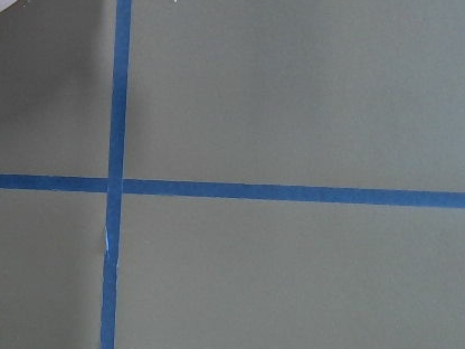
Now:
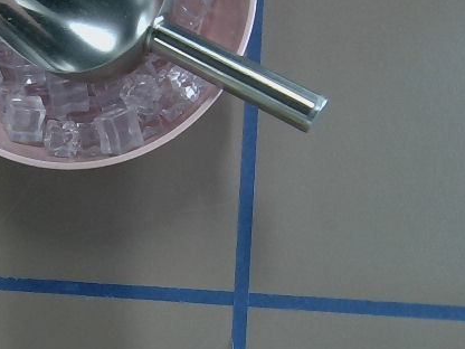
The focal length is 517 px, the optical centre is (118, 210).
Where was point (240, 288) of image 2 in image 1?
[114, 174]
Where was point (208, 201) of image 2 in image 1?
[81, 85]
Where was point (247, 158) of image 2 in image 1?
[121, 38]
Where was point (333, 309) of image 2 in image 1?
[208, 193]
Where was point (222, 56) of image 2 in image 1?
out of view
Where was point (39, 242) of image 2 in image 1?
out of view
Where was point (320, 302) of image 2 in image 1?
[195, 187]
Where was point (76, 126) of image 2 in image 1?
out of view
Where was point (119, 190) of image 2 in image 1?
out of view
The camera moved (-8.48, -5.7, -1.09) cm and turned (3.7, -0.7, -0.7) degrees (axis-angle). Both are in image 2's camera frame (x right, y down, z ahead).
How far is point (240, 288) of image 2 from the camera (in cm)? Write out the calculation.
Match in image 1: (114, 174)
Lens distortion: small
Without the rotation = (114, 174) rotated by (-3.7, 0.7, 0.7) degrees = (121, 207)
Shift in x = 121 - 240 = -119 px
Pixels from centre = 121 - 118 = 3 px
Depth = (focal length * move right - pixels from centre * move ahead) / shift = (517 * (-8.48) - 3 * (-1.09)) / (-119) = (-4384.16 - (-3.27)) / (-119) = -4380.89 / (-119) = 36.8 cm
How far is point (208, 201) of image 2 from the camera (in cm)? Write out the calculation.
Match in image 1: (81, 85)
Lens distortion: small
Without the rotation = (81, 85) rotated by (-3.7, 0.7, 0.7) degrees = (89, 120)
Shift in x = 89 - 208 = -119 px
Pixels from centre = 89 - 118 = -29 px
Depth = (focal length * move right - pixels from centre * move ahead) / shift = (517 * (-8.48) - (-29) * (-1.09)) / (-119) = (-4384.16 - 31.61) / (-119) = -4415.77 / (-119) = 37.1 cm
